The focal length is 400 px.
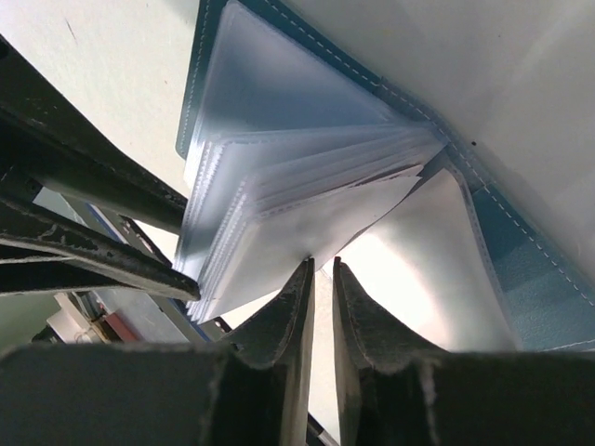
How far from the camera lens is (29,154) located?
12.1 centimetres

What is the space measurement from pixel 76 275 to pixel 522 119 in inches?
5.79

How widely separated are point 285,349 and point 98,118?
291 mm

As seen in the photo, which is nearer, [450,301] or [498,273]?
[498,273]

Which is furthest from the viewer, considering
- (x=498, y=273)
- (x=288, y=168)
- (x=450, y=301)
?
(x=450, y=301)

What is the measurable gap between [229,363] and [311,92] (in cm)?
11.6

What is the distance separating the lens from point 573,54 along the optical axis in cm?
8.2

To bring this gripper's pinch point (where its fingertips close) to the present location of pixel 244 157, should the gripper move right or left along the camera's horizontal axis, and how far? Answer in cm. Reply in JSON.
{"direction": "left", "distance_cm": 2.4}

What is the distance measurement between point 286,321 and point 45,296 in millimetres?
2173

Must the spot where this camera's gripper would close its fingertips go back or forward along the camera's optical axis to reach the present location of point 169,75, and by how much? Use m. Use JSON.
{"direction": "forward", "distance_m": 0.053}

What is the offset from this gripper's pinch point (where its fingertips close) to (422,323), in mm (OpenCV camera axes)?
(44, 26, 19)

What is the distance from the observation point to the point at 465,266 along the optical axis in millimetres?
135

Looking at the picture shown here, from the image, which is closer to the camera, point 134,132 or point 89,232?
point 89,232

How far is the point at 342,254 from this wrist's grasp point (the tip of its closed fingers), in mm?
32

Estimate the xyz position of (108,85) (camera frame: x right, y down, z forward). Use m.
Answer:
(-0.118, -0.086, 0.258)

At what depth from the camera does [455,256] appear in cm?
13.6

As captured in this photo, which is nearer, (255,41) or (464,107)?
(464,107)

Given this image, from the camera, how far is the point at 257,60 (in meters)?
0.15

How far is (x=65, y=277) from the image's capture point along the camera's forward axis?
143 mm

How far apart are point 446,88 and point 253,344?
0.08 metres

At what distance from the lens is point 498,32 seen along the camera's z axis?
0.09 metres

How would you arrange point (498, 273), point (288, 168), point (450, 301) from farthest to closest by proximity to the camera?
point (450, 301), point (498, 273), point (288, 168)

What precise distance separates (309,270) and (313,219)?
0.02 meters

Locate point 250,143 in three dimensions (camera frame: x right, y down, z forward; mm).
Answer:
(-12, -21, 106)

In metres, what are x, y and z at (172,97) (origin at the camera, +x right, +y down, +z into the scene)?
(-0.064, -0.065, 0.212)

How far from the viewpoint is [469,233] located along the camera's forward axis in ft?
0.41

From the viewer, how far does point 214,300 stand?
142mm
